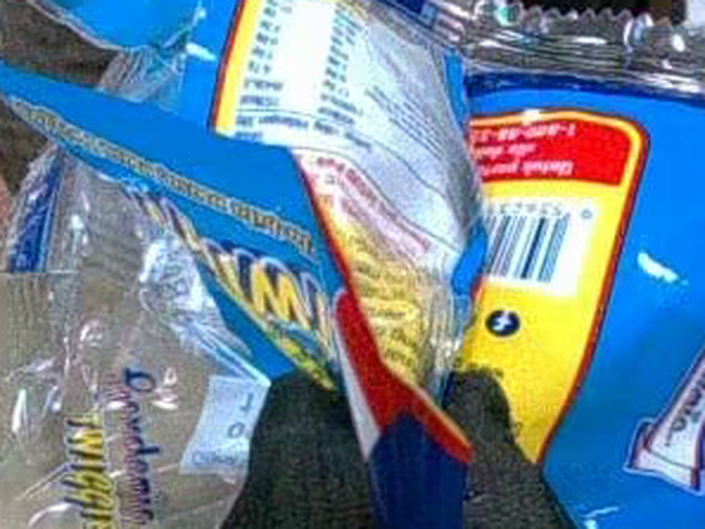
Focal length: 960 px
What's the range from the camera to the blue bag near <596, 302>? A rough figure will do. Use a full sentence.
The blue bag near <596, 302> has a depth from the camera of 0.12 m.
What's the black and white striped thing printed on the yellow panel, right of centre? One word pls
Barcode
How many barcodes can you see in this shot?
Just one
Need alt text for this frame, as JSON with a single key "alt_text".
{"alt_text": "Close-up of dark gripper fingers at the bottom edge among shiny blue, yellow and clear plastic food packaging."}
